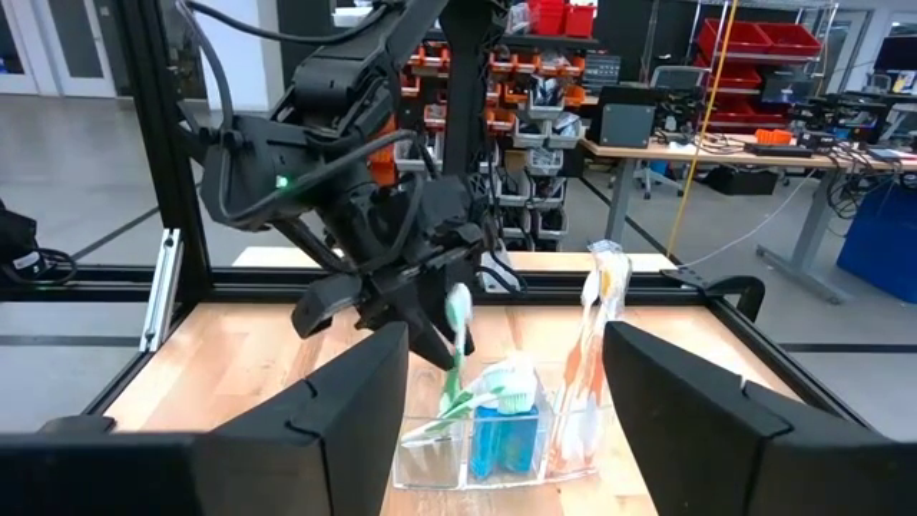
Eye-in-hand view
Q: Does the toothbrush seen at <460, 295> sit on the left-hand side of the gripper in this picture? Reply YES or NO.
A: YES
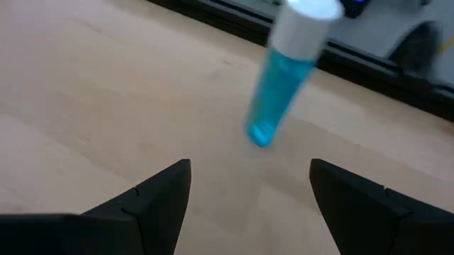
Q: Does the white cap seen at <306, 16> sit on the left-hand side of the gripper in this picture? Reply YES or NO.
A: NO
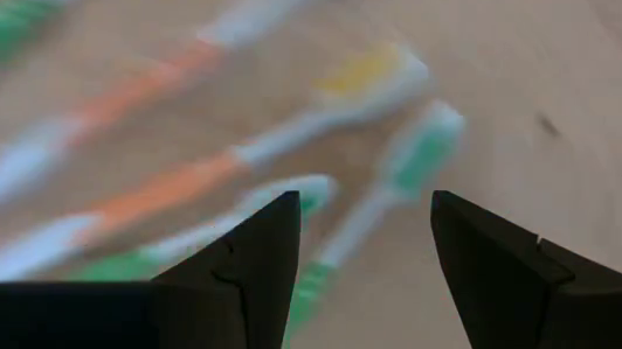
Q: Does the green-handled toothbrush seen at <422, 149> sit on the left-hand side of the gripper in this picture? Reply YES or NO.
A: NO
